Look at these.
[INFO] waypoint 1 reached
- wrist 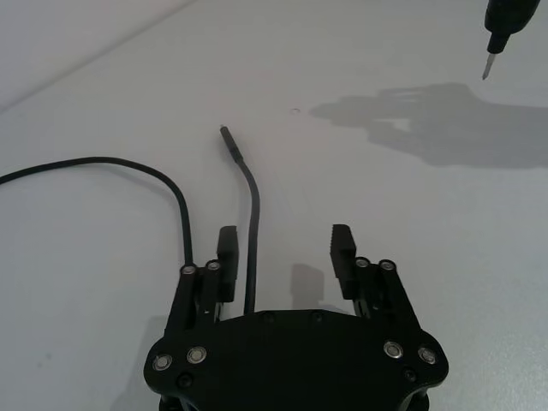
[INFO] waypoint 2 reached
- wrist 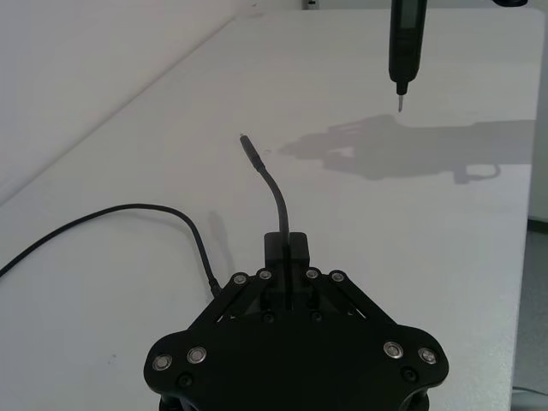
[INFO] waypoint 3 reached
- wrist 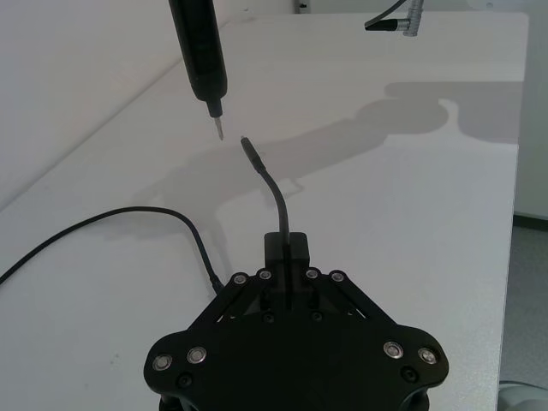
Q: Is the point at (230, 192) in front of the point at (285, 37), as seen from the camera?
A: yes
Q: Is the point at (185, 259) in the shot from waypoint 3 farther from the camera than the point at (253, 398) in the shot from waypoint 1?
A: yes
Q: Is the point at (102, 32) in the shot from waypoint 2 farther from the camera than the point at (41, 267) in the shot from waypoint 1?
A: yes
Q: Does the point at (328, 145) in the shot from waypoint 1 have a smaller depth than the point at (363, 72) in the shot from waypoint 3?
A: yes
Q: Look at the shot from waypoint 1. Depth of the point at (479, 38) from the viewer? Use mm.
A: 360 mm
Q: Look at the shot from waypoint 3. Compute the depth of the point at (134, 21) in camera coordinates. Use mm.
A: 516 mm
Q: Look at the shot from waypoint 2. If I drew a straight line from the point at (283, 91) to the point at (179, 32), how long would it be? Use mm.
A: 261 mm
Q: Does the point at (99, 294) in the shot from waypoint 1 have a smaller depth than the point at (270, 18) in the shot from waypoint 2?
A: yes
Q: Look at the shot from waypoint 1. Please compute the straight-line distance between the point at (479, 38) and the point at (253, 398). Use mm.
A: 424 mm
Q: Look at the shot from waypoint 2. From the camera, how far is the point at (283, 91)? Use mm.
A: 474 mm
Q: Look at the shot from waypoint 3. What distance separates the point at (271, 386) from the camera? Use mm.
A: 92 mm
